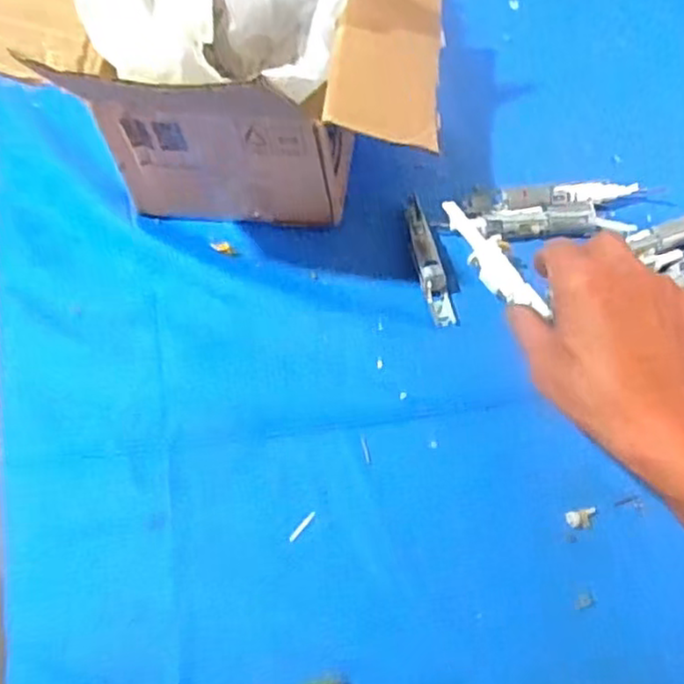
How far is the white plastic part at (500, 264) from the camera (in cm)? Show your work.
Endpoints: (449, 201), (545, 318)
Actual span ≈ 10.6 cm
Span in pixels = √((545 − 449)² + (318 − 201)²) = 151 px
Focal length ≈ 690 px
Depth = focal length × actual span / span in pixels = 690 × 10.6 / 151 = 48.4 cm
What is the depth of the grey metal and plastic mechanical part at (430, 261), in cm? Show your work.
Endpoints: (413, 196), (445, 327)
Actual span ≈ 9.7 cm
Span in pixels = √((445 − 413)² + (327 − 196)²) = 135 px
Depth = focal length × actual span / span in pixels = 690 × 9.7 / 135 = 49.6 cm
